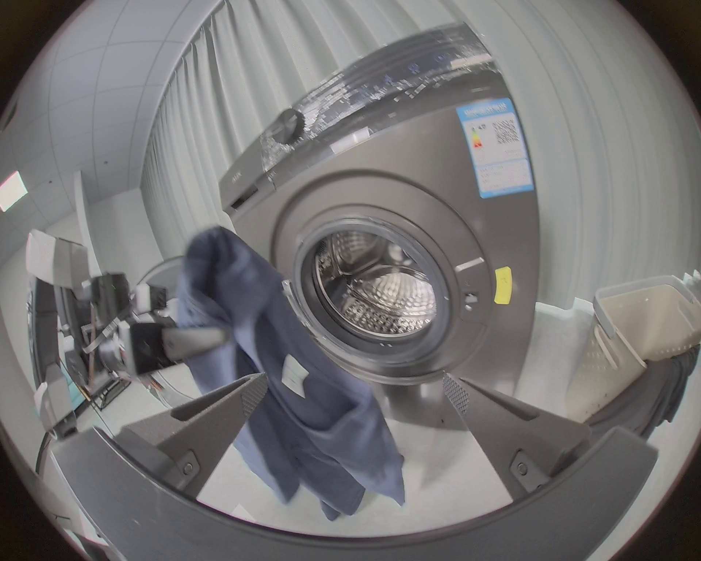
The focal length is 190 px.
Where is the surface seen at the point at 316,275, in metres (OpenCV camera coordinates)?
(-0.090, -0.012, 0.480)

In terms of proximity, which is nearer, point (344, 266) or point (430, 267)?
point (430, 267)

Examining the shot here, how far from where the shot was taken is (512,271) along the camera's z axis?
0.205 meters

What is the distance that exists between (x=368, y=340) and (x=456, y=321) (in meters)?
0.246

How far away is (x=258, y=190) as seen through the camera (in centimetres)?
33.9

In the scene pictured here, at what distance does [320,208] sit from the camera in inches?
12.30

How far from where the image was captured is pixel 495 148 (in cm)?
15.5

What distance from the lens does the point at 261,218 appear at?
377 millimetres

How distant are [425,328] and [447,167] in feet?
1.041

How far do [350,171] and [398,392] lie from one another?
1.603 feet

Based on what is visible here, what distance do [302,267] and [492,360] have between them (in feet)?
1.350

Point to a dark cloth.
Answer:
(650, 395)

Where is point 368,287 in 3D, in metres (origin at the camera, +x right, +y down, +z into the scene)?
(0.061, 0.030, 0.705)

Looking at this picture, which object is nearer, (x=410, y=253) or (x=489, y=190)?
(x=489, y=190)

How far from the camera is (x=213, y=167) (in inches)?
42.55

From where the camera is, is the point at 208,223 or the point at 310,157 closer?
the point at 310,157

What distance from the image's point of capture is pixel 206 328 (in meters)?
0.141

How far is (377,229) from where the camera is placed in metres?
0.276
